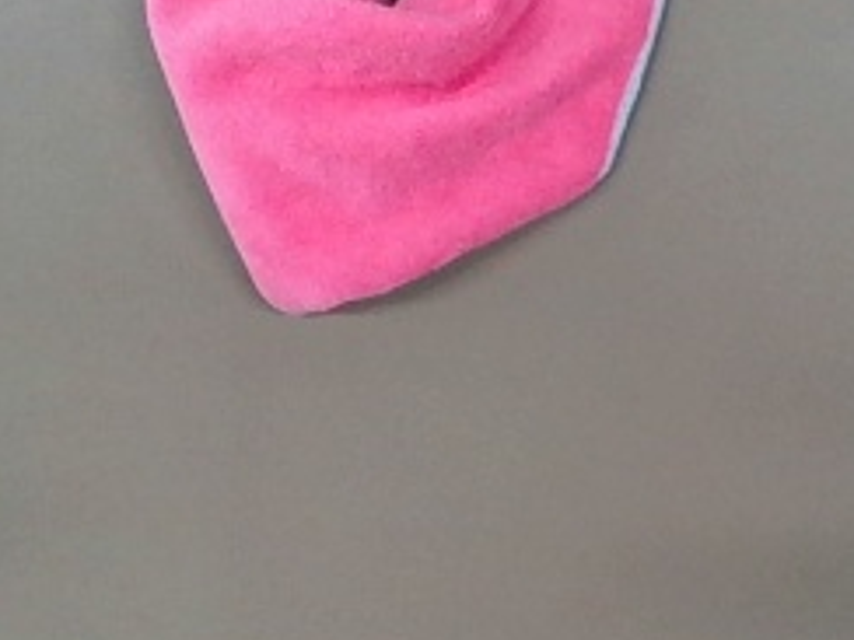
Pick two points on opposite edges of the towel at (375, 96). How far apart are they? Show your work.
Physical span ≈ 18.5 cm
Opposite edges: (179, 107), (641, 82)
Span in pixels = √((641 - 179)² + (107 - 82)²) = 463 px
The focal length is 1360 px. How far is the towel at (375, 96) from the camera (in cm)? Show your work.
Distance from the camera = focal length × physical span / span in pixels = 1360 × 18.5 / 463 = 54.3 cm
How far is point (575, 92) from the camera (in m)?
0.547
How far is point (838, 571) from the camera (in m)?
0.599
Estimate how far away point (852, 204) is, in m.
0.562
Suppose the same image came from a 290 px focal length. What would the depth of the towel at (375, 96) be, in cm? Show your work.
Distance from the camera = focal length × physical span / span in pixels = 290 × 18.5 / 463 = 11.6 cm
